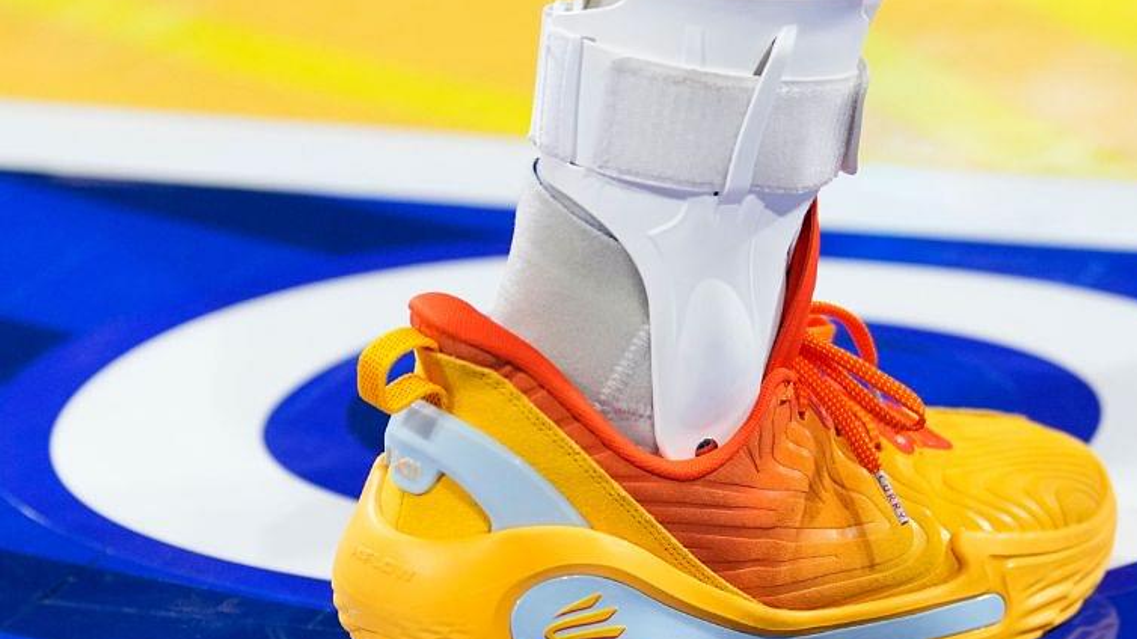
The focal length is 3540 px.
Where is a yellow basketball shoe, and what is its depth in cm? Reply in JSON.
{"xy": [704, 535], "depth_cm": 131.0}
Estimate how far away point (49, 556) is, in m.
1.448
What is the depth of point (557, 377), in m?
1.280
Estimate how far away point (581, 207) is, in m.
1.289
